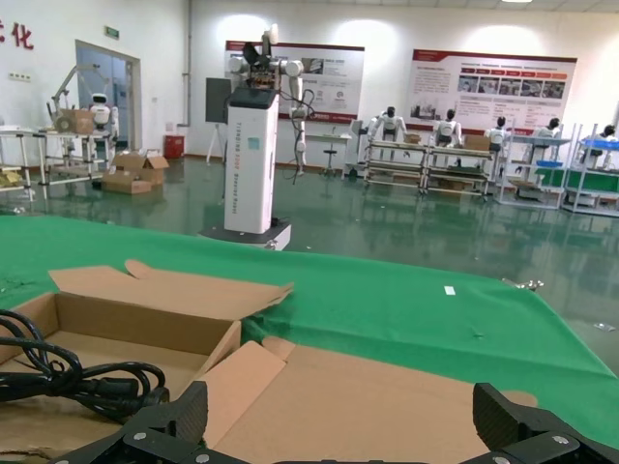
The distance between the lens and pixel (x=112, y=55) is 5.73 m.
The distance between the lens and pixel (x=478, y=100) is 6.03 m.
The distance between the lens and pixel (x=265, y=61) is 2.49 m.
